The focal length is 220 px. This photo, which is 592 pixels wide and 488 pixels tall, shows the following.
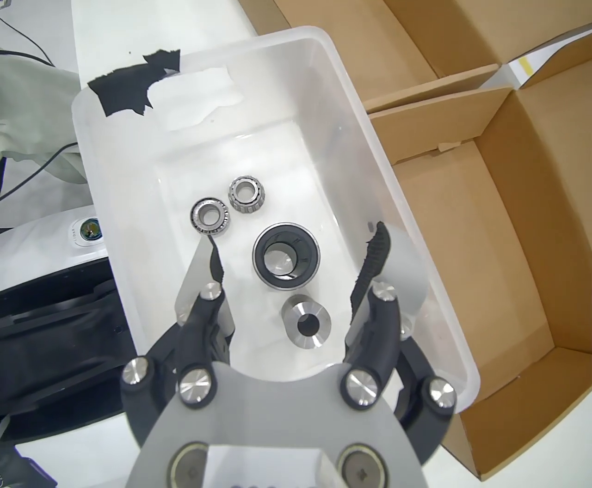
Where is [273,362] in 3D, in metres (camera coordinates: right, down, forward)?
(-0.018, 0.129, 0.217)

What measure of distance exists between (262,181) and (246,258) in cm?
8.5

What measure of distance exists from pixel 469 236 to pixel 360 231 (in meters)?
0.15

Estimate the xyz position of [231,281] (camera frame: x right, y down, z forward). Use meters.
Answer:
(-0.061, 0.048, 0.225)

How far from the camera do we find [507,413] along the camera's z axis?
0.639 feet

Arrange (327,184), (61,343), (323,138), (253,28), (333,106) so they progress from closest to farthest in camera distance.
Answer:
(333,106) → (323,138) → (327,184) → (253,28) → (61,343)

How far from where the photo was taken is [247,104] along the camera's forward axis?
0.700 ft

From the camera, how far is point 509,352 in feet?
0.77

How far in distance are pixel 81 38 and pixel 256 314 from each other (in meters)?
0.41

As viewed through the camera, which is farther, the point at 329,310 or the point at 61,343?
the point at 61,343

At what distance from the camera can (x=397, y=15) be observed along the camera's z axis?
0.934ft

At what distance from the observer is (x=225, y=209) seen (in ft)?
0.73

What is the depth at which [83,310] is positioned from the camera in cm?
47.3

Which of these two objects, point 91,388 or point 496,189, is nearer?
point 496,189

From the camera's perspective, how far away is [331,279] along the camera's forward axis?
234 millimetres

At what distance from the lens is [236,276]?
226 mm

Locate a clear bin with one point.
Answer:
[370, 152]

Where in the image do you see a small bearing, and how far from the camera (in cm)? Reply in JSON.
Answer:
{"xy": [211, 216], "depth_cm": 22.5}

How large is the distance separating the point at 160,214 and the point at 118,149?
69 mm
